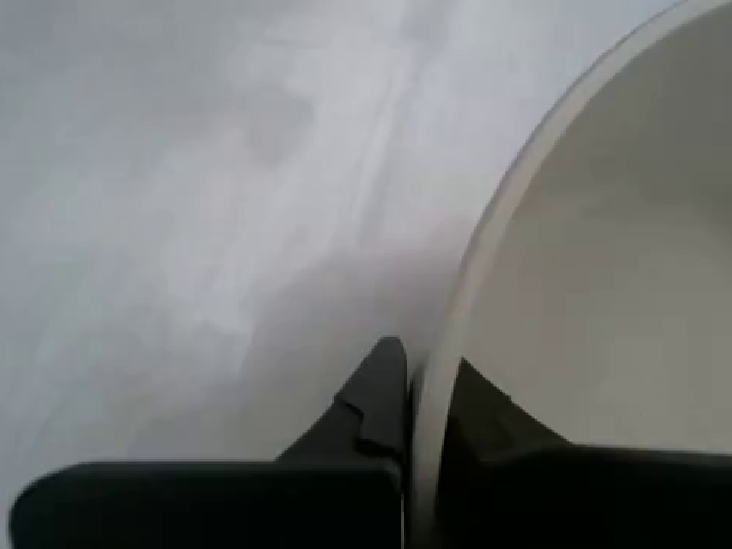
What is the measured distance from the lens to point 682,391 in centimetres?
13.8

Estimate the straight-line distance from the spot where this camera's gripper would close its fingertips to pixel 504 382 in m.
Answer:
0.029

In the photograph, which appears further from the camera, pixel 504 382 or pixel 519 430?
pixel 504 382

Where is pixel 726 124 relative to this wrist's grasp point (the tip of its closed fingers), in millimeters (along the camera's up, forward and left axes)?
(54, 9, -78)

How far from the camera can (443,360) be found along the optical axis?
0.248 ft

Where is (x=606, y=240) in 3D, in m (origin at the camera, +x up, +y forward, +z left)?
(0.009, 0.128, -0.061)

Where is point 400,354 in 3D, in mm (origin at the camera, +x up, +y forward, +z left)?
(-15, 95, -6)

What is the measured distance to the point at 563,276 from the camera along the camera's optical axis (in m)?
0.124

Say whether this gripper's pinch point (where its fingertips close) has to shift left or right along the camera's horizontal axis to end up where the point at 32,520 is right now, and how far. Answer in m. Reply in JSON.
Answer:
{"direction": "left", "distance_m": 0.030}

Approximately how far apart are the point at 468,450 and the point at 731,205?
0.117 m

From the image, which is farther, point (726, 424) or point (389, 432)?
point (726, 424)

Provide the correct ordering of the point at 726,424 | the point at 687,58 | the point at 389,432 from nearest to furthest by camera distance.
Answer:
the point at 389,432 < the point at 687,58 < the point at 726,424

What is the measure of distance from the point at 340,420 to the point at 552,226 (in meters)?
0.078

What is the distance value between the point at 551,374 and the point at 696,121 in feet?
0.222

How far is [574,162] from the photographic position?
0.370ft

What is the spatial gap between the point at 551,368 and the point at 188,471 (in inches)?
4.28

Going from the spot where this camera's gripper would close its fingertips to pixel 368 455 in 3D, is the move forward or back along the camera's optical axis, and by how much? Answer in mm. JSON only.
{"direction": "back", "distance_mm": 50}

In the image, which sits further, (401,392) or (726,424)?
(726,424)

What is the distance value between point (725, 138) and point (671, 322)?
4.8cm

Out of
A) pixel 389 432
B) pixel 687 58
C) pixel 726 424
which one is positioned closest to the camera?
pixel 389 432

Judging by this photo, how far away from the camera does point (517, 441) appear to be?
6.2cm

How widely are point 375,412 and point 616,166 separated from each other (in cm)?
8.8

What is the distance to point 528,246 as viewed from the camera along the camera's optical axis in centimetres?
11.8

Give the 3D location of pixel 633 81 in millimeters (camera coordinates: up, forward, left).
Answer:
(39, 103, -55)

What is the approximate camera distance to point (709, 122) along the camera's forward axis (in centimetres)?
11.7

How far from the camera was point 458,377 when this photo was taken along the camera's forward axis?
0.277ft

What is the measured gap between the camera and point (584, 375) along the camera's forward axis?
0.426 feet
